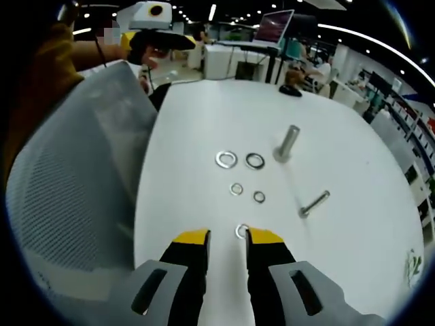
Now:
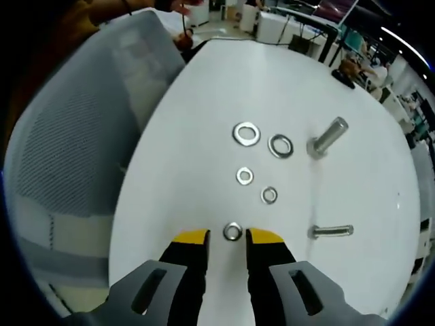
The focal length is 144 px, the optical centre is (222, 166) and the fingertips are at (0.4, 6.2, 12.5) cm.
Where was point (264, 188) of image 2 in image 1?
[253, 193]
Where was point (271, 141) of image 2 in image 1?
[246, 159]
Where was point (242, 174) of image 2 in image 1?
[234, 188]
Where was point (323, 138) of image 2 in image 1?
[284, 145]
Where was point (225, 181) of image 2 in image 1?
[222, 196]
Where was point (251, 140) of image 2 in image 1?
[231, 163]
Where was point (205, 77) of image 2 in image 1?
[178, 121]
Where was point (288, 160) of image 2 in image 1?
[263, 169]
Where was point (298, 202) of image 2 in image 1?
[281, 196]
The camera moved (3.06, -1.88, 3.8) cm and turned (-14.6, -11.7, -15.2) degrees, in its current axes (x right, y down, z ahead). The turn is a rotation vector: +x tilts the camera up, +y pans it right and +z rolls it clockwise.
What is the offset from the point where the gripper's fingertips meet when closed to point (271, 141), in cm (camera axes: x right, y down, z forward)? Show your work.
Match in image 1: (246, 159)
Lens distortion: too large to triangulate
Depth ≈ 17.2 cm
Right of the camera ≈ 6.1 cm
Down from the camera ≈ -3.1 cm
Offset = (right, down, depth) - fingertips = (6.1, -3.1, 17.2) - (0.4, 6.2, 12.5) = (5.7, -9.3, 4.7) cm
Is that point where the fingertips would close? no
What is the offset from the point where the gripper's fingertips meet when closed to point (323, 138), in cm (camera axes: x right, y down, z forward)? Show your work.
Match in image 1: (284, 145)
Lens distortion: too large to triangulate
Depth ≈ 14.3 cm
Right of the camera ≈ 12.4 cm
Down from the camera ≈ -3.4 cm
Offset = (right, down, depth) - fingertips = (12.4, -3.4, 14.3) - (0.4, 6.2, 12.5) = (12.0, -9.6, 1.8) cm
Is that point where the fingertips would close? no
